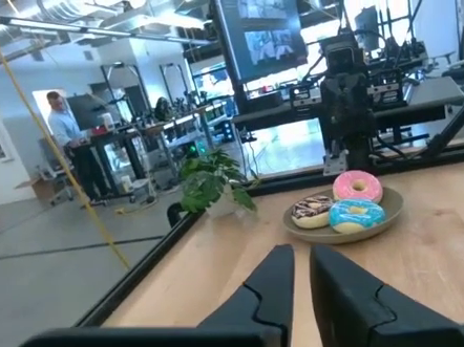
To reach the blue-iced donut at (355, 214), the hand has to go right.
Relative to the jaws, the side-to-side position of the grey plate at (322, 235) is seven centimetres to the right.
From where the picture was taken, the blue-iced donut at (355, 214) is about fifty centimetres away.
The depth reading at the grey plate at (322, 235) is forty-nine centimetres.
